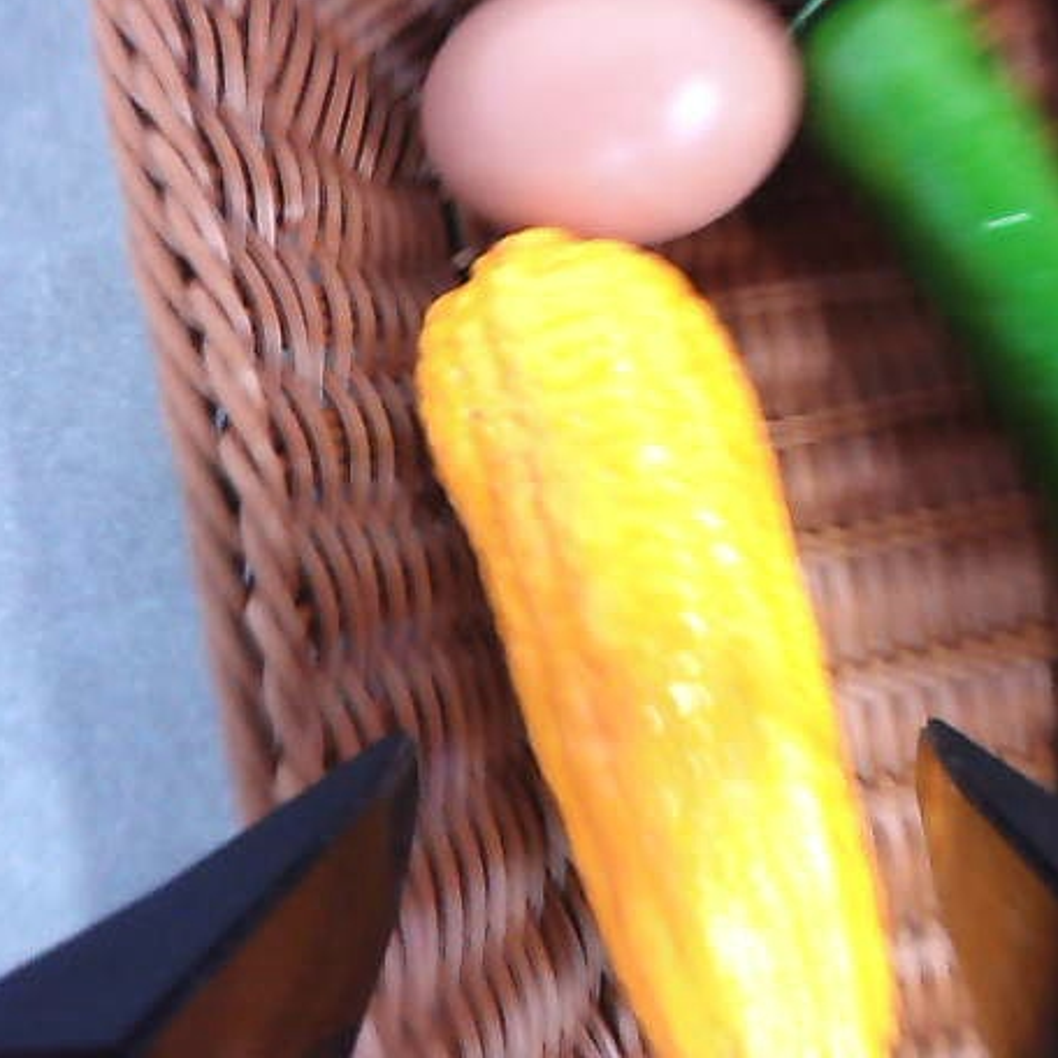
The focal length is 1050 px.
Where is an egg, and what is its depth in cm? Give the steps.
Pixel: (611, 96)
Endpoints: (428, 73), (799, 117)
Span in the image = √((799 − 428)² + (117 − 73)²) = 374 px
Physical span ≈ 6.0 cm
Depth = focal length × physical span / span in the image = 1050 × 6.0 / 374 = 16.8 cm
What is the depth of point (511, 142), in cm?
16.6
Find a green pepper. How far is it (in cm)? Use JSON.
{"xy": [1026, 339], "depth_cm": 16.8}
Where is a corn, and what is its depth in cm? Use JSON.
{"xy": [655, 875], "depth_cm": 14.0}
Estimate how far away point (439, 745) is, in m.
0.155
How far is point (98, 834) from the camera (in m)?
0.195
